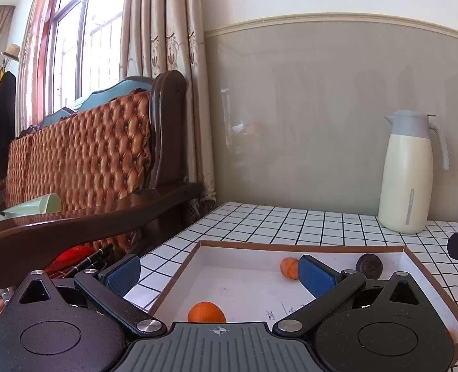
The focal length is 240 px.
viewer distance to the dark wrinkled fruit at pixel (369, 266) = 28.5 cm
nearest pick (the dark wooden chair at pixel (91, 176), the round orange fruit at pixel (206, 312)) = the round orange fruit
viewer distance to point (259, 86) = 64.8 cm
